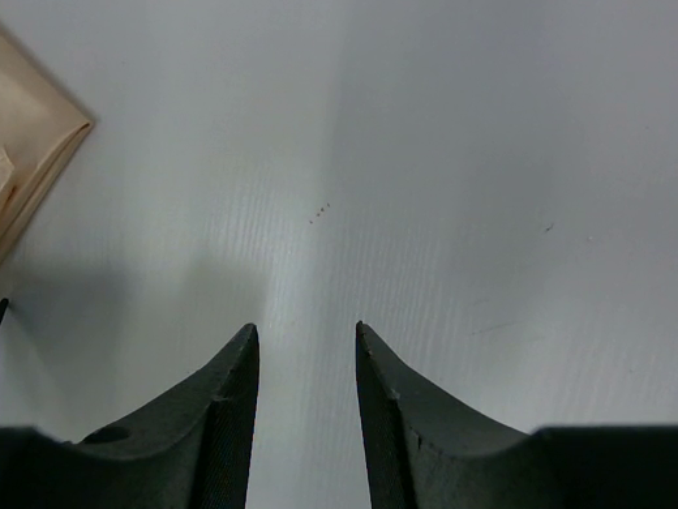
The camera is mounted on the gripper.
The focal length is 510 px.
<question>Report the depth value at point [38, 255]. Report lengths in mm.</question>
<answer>297 mm</answer>
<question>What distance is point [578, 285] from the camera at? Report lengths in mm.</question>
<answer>232 mm</answer>
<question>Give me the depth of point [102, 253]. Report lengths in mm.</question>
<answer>287 mm</answer>
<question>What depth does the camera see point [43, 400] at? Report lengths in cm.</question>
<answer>30.9 cm</answer>
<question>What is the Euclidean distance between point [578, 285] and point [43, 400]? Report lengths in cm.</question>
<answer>31.3 cm</answer>
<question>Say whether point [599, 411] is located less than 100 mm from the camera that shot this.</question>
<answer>no</answer>
